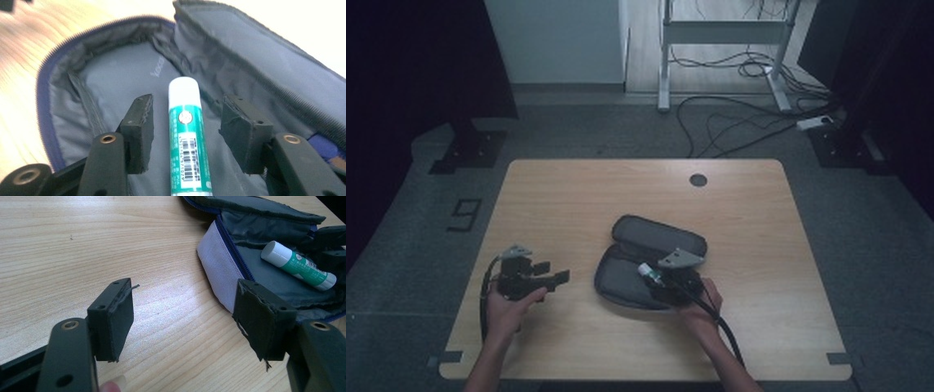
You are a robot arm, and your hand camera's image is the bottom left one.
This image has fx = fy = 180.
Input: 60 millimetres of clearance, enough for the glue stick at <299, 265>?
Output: yes
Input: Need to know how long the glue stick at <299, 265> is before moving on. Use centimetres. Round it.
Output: Roughly 10 centimetres.
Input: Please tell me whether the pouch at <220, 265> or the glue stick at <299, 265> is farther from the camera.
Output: Probably the glue stick.
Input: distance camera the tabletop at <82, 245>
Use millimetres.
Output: That's 159 millimetres.
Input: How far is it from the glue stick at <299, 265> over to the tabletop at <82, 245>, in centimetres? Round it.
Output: Close to 25 centimetres.
